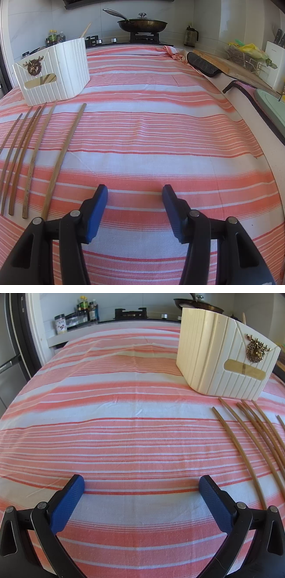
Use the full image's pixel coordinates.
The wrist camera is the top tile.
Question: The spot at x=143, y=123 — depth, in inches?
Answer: Roughly 7.4 inches.

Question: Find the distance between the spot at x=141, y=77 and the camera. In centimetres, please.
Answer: Somewhere near 31.1 centimetres.

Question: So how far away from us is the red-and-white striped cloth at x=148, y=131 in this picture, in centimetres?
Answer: It's about 17.7 centimetres away.

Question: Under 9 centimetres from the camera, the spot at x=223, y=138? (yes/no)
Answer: no

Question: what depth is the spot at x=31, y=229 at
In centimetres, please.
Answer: That's 4.5 centimetres.

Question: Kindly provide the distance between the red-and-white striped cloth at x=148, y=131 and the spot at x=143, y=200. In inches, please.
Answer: ~3.6 inches

